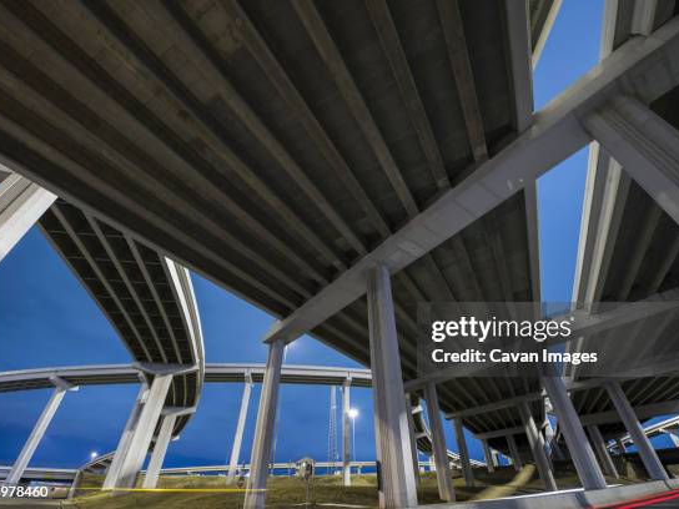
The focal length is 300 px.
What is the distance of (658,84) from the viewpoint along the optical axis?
6140 millimetres

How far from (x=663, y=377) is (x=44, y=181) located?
43.8 meters

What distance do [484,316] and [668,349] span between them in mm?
15696

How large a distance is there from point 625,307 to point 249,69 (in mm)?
19504

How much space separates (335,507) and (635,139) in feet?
48.9

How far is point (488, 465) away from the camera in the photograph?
44.3 m

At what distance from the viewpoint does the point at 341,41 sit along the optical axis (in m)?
6.43

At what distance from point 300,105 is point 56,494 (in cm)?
1427

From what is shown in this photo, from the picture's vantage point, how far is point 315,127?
7.56m

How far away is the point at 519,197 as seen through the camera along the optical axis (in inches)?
396

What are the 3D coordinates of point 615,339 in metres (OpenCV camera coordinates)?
(18.05, 5.57, 18.98)

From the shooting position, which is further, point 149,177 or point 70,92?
point 149,177

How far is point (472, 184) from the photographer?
869cm

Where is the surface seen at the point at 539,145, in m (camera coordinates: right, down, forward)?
(5.26, -2.86, 7.69)

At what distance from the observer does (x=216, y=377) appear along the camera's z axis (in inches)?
1414

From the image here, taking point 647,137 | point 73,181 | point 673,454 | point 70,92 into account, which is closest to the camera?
point 647,137

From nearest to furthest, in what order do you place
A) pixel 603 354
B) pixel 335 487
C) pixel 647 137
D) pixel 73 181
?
pixel 647 137
pixel 73 181
pixel 335 487
pixel 603 354

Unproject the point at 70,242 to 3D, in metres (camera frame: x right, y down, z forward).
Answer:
(-14.85, -0.66, 17.06)

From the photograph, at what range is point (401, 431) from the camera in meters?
8.45

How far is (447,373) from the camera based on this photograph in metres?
21.2

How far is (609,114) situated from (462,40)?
3803mm

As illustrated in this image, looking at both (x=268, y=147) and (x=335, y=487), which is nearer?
(x=268, y=147)

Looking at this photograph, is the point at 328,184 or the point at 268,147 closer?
the point at 268,147
